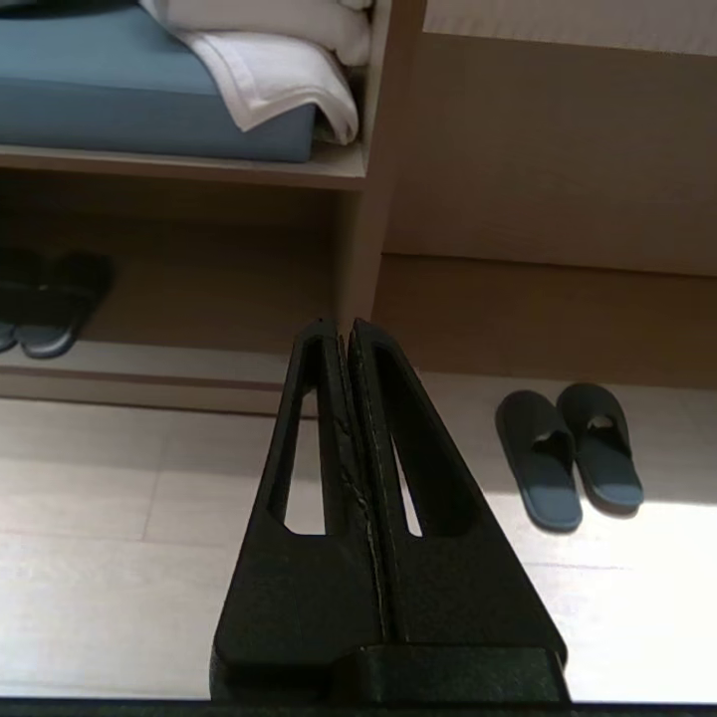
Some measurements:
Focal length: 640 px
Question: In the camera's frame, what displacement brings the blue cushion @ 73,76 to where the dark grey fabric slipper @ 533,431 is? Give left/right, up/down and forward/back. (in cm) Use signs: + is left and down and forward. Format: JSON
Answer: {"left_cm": -64, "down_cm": 45, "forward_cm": 25}

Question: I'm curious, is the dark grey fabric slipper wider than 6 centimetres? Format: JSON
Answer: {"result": true}

